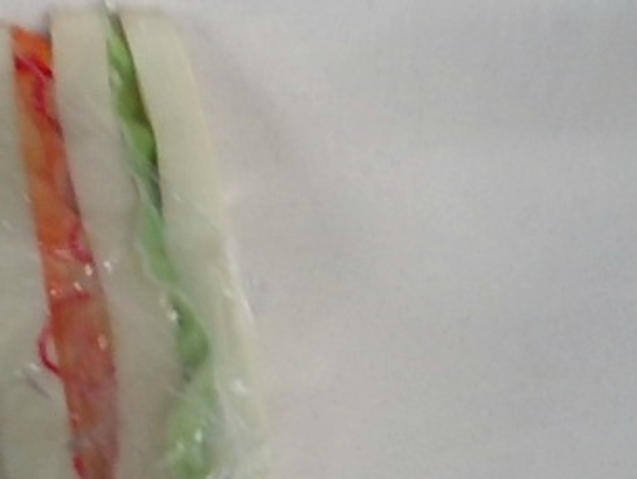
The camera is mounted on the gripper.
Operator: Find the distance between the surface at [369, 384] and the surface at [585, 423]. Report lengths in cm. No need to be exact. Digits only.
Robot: 7
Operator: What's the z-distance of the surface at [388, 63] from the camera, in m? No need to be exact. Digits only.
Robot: 0.21
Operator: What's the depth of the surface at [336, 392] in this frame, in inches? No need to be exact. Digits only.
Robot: 9
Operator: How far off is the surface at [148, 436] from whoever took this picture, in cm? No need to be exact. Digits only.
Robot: 12
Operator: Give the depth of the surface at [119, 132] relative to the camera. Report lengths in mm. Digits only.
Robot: 133
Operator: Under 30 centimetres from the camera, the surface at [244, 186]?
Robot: yes
